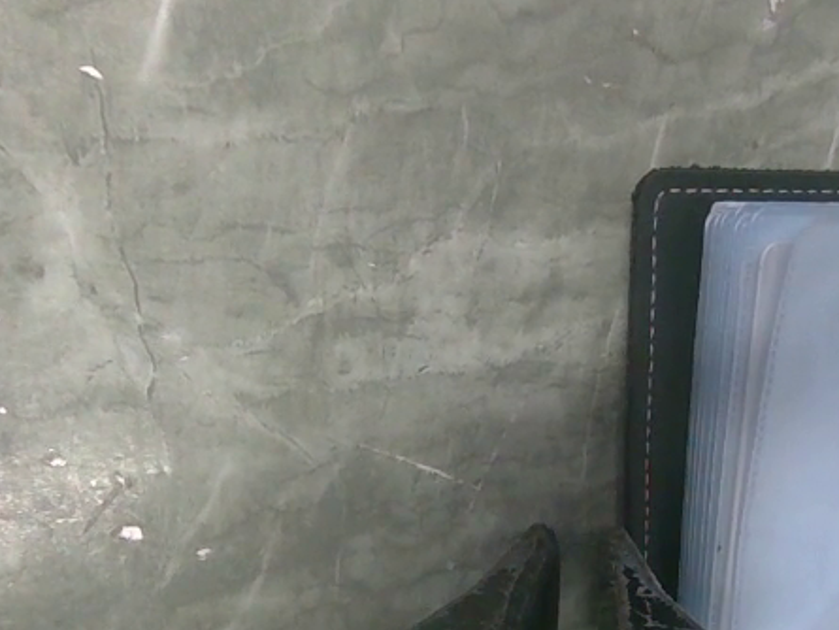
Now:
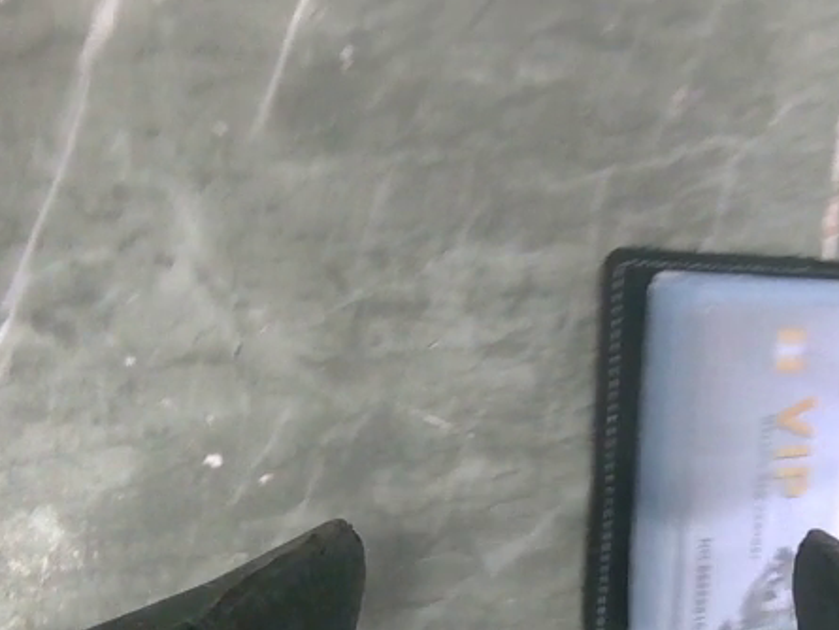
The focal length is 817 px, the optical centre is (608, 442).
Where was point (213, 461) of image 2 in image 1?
[132, 533]
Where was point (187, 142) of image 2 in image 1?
[45, 94]
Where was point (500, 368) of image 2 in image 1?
[517, 397]
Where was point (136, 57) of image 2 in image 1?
out of view
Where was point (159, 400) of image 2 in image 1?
[47, 460]
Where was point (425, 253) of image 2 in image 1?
[407, 244]
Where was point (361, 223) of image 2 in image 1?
[312, 205]
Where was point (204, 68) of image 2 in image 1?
out of view
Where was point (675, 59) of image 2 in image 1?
out of view
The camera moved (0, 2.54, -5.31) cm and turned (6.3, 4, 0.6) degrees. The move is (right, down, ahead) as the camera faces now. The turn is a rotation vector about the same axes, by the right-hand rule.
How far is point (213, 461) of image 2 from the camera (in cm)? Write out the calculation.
Match in image 1: (132, 533)
Lens distortion: small
Corrected for the turn = (132, 533) rotated by (-6.3, -4, -0.6) degrees = (43, 637)
Shift in y = 637 - 461 = 176 px
Pixels from centre = 637 - 442 = 195 px
Depth = (focal length * move down - pixels from centre * move ahead) / shift = (817 * 2.54 - 195 * (-5.31)) / 176 = (2075.18 - (-1035.45)) / 176 = 3110.63 / 176 = 17.7 cm
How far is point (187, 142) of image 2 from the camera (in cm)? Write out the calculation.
Match in image 1: (45, 94)
Lens distortion: too large to triangulate
Estimated depth ≈ 16.0 cm
